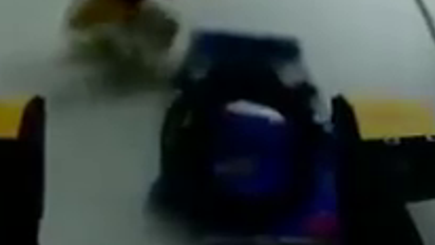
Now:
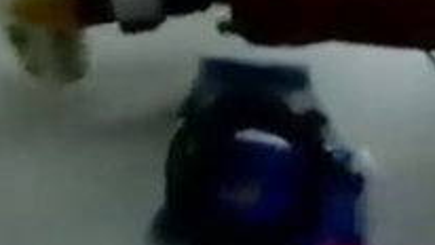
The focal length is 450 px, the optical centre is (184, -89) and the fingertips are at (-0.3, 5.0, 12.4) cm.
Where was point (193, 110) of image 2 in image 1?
[187, 83]
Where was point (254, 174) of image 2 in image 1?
[248, 147]
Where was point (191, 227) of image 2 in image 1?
[187, 199]
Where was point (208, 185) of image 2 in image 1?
[203, 158]
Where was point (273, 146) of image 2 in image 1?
[266, 119]
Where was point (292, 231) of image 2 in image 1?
[286, 203]
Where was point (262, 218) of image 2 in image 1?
[257, 191]
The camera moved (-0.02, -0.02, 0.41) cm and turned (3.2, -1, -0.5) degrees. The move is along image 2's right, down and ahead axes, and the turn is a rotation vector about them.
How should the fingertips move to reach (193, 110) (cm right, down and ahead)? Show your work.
Same point in image 1: (187, 83)
Lens distortion: too large to triangulate
Depth ≈ 32.6 cm
Right of the camera ≈ 0.7 cm
Down from the camera ≈ 15.6 cm
Offset = (right, down, depth) − fingertips = (0.7, 15.6, 32.6) − (-0.3, 5.0, 12.4) = (1.0, 10.6, 20.2) cm
Between the fingers? no
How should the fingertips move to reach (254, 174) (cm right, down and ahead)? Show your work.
Same point in image 1: (248, 147)
Lens distortion: too large to triangulate
Depth ≈ 25.2 cm
Right of the camera ≈ 4.5 cm
Down from the camera ≈ 17.0 cm
Offset = (right, down, depth) − fingertips = (4.5, 17.0, 25.2) − (-0.3, 5.0, 12.4) = (4.8, 12.0, 12.8) cm
Between the fingers? no
